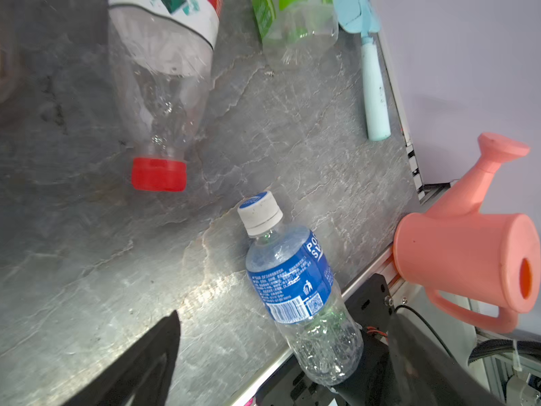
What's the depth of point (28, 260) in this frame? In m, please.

0.146m

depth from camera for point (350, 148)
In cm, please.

27.3cm

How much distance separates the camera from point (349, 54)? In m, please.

0.271m

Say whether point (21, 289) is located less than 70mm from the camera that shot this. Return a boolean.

false

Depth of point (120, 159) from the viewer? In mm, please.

167mm

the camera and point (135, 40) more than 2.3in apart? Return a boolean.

true

